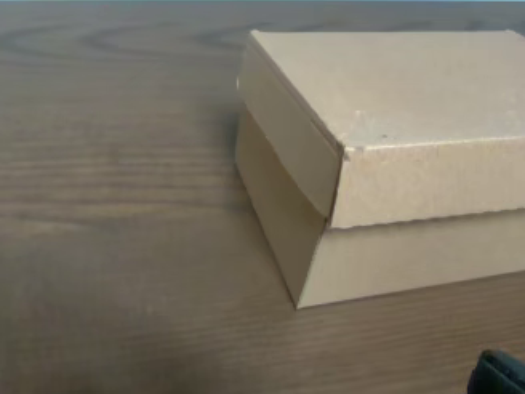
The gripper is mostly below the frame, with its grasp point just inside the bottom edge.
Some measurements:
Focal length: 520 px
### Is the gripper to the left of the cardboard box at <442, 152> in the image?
yes

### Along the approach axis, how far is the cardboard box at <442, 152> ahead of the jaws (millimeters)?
142

